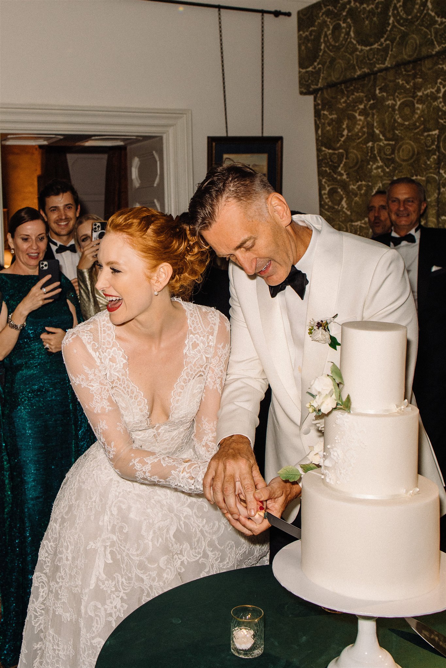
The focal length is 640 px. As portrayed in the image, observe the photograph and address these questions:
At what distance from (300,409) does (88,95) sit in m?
3.36

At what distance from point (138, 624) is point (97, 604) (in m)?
0.51

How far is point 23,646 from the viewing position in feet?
7.02

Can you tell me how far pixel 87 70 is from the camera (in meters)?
4.50

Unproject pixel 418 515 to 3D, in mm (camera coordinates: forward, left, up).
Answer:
(1171, -358, -333)

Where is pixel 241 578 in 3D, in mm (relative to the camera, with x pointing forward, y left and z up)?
(1702, -49, -652)

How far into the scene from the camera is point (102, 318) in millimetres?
2119

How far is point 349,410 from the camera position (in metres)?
1.24

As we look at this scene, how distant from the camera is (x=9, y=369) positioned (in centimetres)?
323

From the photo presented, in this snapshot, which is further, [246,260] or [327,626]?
[246,260]

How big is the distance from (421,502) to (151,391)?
1190 mm

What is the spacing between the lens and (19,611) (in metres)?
3.05

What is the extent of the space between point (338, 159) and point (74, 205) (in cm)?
227

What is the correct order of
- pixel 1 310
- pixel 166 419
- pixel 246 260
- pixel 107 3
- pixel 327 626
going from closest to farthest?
pixel 327 626
pixel 246 260
pixel 166 419
pixel 1 310
pixel 107 3

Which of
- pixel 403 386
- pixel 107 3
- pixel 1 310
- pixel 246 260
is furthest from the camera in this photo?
pixel 107 3

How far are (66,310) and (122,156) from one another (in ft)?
18.7

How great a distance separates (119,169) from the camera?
28.4 feet

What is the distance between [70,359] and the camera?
202cm

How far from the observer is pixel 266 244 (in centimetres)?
189

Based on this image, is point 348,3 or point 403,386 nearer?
point 403,386

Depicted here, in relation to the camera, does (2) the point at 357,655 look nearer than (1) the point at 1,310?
Yes

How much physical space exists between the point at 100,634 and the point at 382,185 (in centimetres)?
394

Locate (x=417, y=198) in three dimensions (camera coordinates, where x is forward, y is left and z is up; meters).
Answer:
(4.36, -1.33, 0.92)
